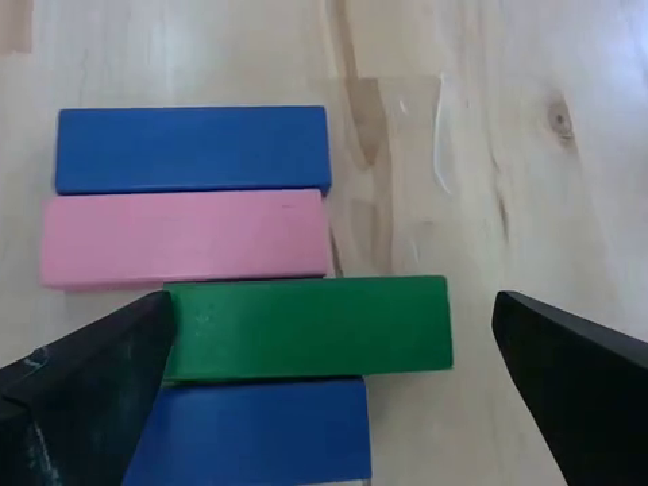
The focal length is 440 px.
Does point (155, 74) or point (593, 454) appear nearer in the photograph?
point (593, 454)

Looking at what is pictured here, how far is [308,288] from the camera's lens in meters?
0.114

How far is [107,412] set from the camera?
0.075m

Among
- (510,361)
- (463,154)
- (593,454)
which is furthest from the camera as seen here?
(463,154)

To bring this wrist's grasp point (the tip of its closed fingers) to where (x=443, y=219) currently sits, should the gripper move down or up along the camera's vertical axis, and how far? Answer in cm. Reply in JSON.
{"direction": "up", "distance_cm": 2.5}

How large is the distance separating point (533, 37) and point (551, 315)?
4.46 inches

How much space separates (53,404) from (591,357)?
0.088m

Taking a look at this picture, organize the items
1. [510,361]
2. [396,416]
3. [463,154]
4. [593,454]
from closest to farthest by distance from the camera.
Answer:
1. [593,454]
2. [510,361]
3. [396,416]
4. [463,154]

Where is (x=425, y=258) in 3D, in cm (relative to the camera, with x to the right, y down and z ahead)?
(3.1, 0.5, 13.5)

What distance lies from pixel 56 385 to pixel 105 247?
5.5 centimetres

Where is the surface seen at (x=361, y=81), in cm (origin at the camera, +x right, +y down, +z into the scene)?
(1.2, -5.3, 14.5)

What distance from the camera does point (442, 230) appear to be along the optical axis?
138 millimetres

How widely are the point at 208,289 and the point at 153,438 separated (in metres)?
0.037

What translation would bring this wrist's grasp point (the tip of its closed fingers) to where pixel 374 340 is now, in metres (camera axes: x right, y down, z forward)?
(0.008, 0.007, 0.004)

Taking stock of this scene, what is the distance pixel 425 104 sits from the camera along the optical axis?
14.7 cm

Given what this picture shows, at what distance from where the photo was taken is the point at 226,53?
0.461 feet

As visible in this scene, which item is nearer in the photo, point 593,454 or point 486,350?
point 593,454

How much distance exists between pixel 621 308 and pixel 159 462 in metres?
0.141

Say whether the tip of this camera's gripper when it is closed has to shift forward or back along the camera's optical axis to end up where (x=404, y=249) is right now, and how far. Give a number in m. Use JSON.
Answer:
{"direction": "forward", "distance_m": 0.025}

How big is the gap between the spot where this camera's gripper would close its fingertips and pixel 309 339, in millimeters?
11

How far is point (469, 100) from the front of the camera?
149 mm

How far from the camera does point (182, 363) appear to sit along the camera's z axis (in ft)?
0.347

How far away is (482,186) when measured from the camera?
0.143m

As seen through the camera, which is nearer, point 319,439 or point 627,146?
point 319,439

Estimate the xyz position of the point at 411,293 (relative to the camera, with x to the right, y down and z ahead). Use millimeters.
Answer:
(23, 13, 118)

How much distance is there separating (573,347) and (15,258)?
138 mm

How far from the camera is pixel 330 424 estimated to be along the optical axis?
0.357 ft
